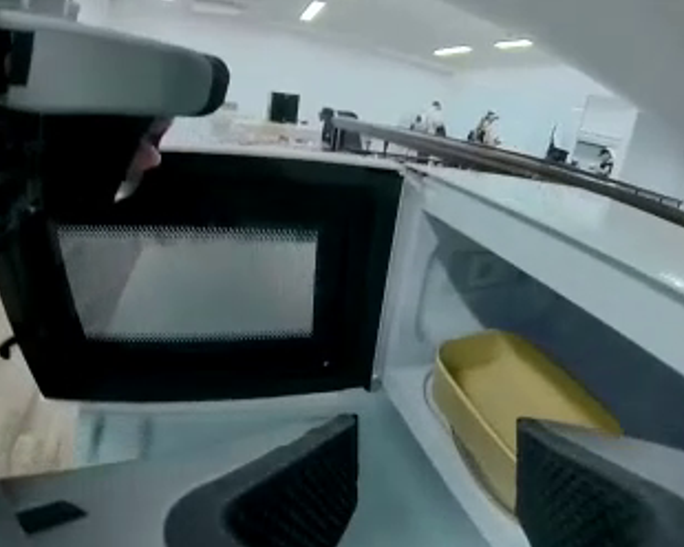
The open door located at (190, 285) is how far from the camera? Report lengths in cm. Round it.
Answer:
28 centimeters
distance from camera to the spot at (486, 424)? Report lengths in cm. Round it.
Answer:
22 centimeters
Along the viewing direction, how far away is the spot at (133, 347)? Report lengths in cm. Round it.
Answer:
30 centimeters
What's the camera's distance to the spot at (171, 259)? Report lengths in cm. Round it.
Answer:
27 centimeters
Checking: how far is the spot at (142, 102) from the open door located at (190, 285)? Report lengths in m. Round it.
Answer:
0.20 meters
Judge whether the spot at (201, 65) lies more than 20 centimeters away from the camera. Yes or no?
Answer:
No
